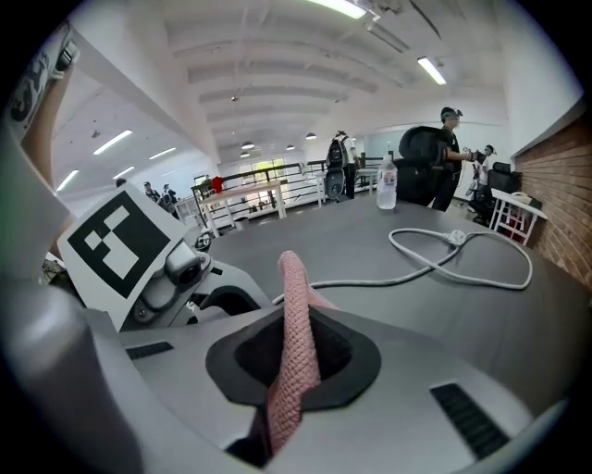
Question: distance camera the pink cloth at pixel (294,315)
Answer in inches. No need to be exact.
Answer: 3 inches.

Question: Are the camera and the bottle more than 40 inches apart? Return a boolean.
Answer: False

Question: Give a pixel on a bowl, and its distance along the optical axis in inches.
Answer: I don't see the bowl anywhere in the frame.

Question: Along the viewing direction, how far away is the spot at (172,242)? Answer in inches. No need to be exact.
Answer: 3 inches.

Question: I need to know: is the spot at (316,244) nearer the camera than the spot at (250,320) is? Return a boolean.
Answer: False

